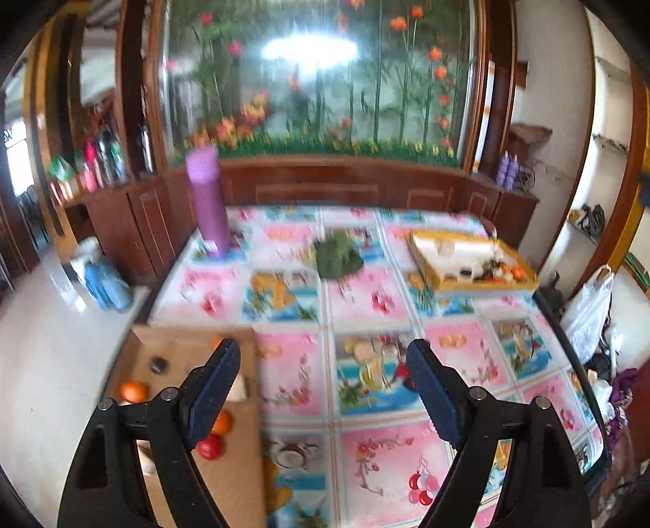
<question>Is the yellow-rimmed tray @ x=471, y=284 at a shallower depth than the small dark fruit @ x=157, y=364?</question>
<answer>no</answer>
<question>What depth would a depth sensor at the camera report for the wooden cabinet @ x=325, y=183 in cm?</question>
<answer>126 centimetres</answer>
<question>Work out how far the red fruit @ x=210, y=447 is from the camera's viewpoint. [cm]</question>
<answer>20 centimetres</answer>
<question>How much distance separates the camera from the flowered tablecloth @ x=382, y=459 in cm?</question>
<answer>22 centimetres</answer>
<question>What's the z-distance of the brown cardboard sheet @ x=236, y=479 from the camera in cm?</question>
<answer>19 centimetres</answer>
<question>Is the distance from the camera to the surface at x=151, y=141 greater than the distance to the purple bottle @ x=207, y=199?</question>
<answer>yes</answer>
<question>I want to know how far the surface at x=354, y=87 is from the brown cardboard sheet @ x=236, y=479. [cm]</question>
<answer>147 centimetres</answer>
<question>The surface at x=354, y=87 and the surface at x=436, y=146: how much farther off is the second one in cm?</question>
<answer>20 centimetres</answer>
